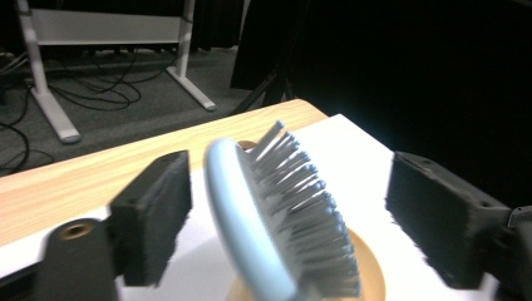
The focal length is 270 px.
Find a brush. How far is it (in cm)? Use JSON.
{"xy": [282, 230], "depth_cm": 8.6}
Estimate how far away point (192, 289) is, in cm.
23.6
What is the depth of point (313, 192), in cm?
8.6
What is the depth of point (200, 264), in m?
0.25
